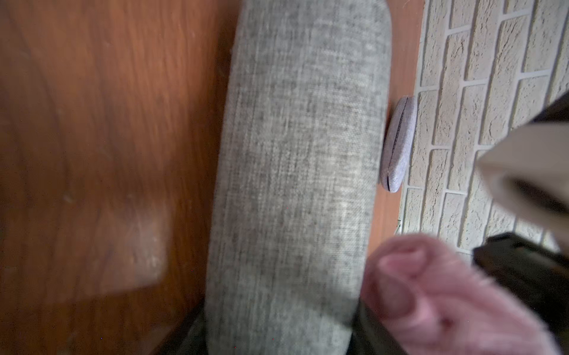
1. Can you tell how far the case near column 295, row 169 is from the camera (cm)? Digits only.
6.7
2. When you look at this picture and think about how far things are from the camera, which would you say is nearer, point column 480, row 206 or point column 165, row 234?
point column 165, row 234
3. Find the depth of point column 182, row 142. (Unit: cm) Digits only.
7.4
